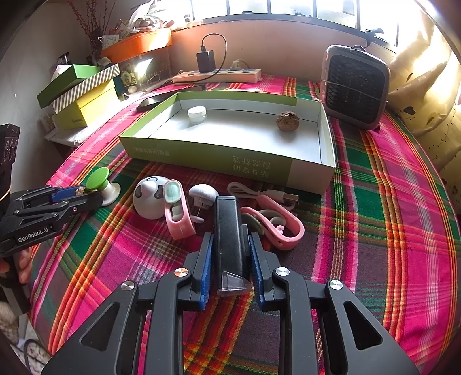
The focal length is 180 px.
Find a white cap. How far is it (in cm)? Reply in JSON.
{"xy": [197, 114], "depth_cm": 23.6}
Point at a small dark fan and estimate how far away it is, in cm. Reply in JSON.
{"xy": [357, 86], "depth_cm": 17.8}
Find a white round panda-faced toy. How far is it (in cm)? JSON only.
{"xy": [150, 200], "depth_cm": 14.3}
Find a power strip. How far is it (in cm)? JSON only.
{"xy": [218, 75], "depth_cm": 39.5}
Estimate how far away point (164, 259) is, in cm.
12.5
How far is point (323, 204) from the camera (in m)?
0.144
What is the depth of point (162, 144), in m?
0.169
